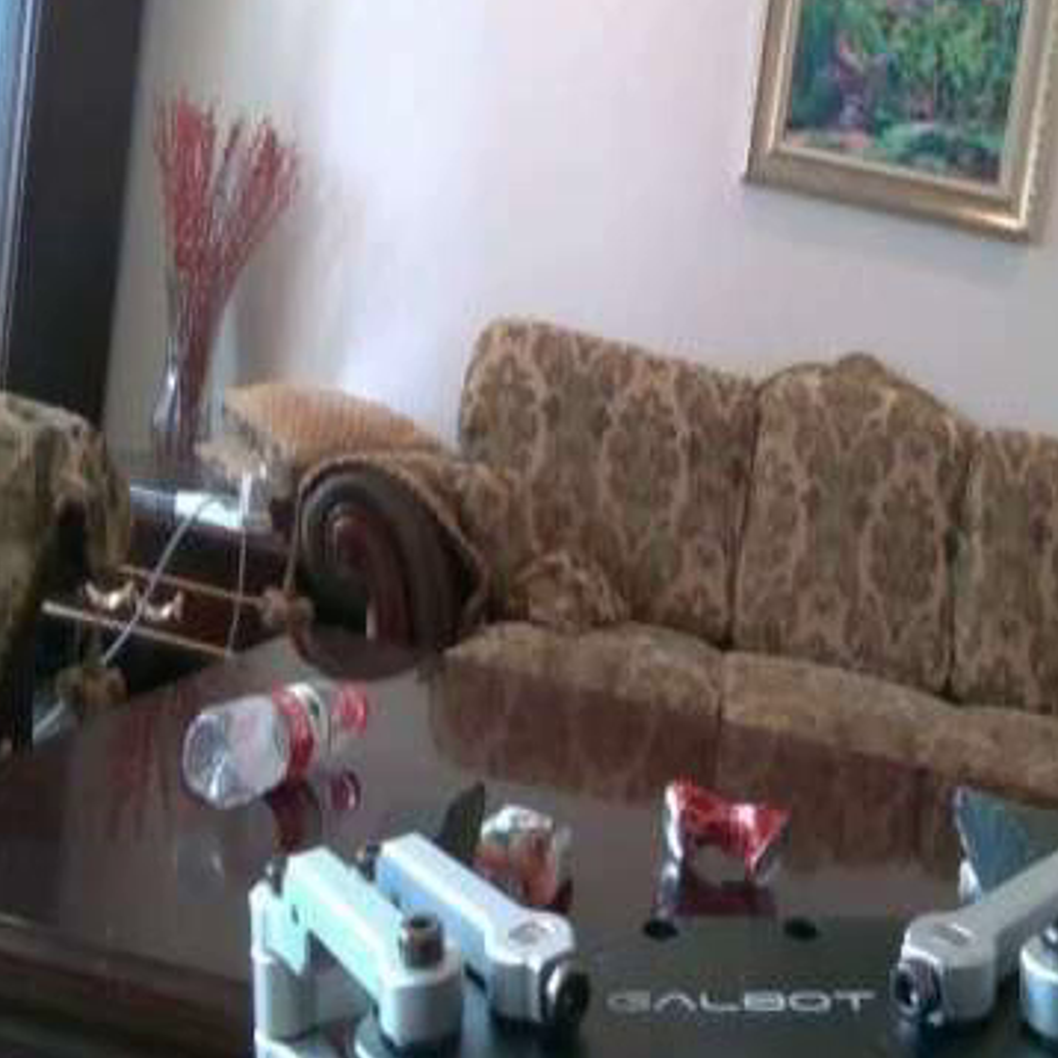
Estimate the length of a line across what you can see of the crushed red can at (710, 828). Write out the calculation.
Real span ≈ 10.5 cm
Edges: (662, 817), (780, 845)
Apparent span = √((780 − 662)² + (845 − 817)²) = 121 px
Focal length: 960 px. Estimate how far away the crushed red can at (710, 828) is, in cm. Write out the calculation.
Depth = focal length × real span ÷ apparent span = 960 × 10.5 ÷ 121 = 83.3 cm
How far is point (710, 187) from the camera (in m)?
2.661
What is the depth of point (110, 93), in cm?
265.7
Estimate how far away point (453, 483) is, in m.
1.962
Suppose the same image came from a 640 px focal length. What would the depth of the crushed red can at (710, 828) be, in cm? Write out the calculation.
Depth = focal length × real span ÷ apparent span = 640 × 10.5 ÷ 121 = 55.5 cm
